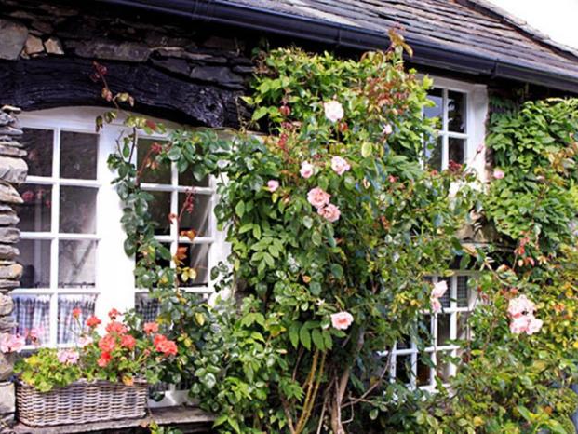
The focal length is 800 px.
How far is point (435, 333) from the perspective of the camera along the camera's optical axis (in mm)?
6711

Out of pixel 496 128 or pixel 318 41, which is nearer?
pixel 318 41

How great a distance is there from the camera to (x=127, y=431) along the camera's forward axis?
4.69 m

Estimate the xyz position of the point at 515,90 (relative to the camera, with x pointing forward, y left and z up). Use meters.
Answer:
(6.90, -1.95, 1.09)

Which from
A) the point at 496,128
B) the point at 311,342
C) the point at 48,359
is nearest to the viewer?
the point at 48,359

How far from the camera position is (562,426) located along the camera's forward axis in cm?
621

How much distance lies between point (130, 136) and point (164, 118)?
336 mm

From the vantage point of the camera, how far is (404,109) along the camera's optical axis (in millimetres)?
5134

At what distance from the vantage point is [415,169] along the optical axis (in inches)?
213

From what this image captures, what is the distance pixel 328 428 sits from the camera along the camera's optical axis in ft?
17.3

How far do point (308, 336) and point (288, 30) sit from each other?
200 centimetres

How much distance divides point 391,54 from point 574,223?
2838 millimetres

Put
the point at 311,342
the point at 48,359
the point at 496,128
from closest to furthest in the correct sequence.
the point at 48,359 < the point at 311,342 < the point at 496,128

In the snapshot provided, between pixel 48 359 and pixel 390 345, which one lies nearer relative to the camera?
pixel 48 359

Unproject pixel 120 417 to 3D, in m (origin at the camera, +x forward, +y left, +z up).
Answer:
(4.49, 0.95, -1.13)

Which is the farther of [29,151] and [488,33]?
[488,33]

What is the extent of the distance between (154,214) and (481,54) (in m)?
2.93

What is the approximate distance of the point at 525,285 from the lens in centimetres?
586

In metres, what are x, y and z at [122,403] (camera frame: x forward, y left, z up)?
(4.50, 0.94, -1.06)

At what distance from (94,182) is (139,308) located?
2.75ft

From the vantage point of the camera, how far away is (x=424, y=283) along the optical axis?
16.6ft

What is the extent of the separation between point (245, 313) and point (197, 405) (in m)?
0.65

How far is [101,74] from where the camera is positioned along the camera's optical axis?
15.4 ft
